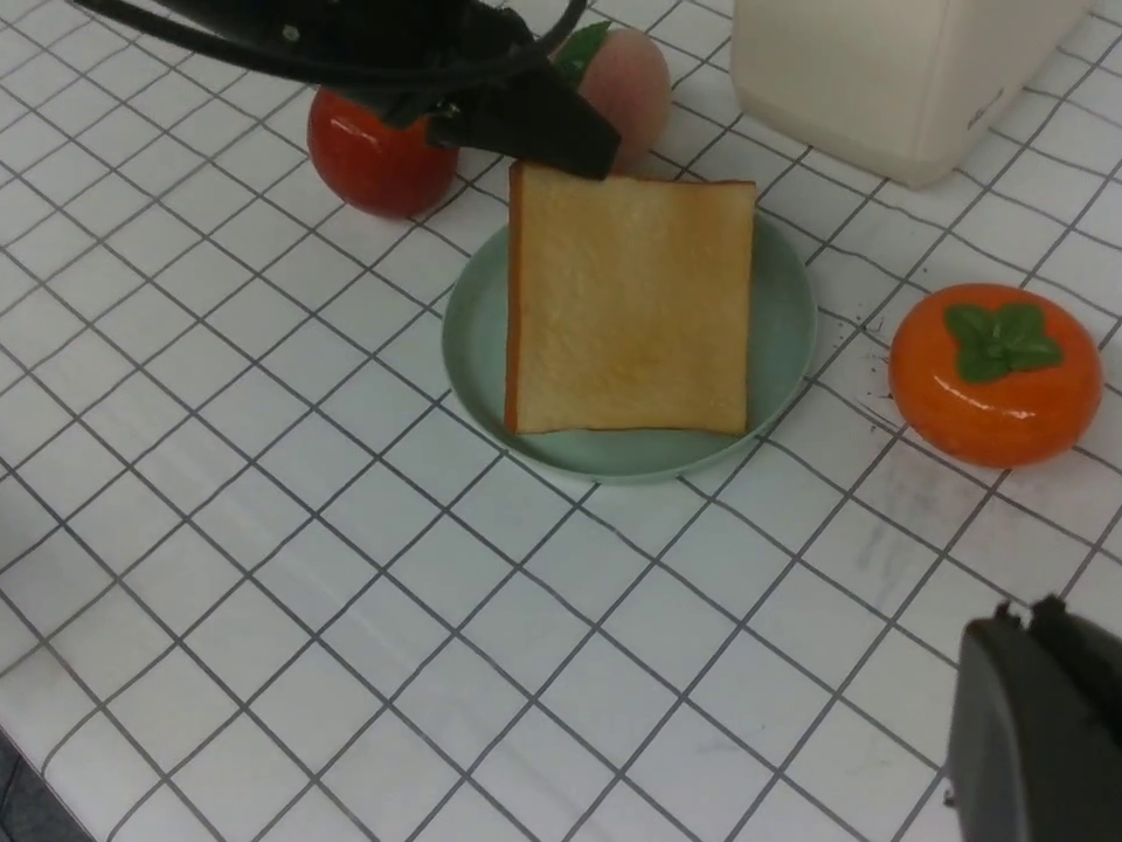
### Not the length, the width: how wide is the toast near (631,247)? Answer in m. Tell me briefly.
0.110m, roughly.

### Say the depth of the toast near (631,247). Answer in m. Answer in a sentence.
The depth is 0.481m.

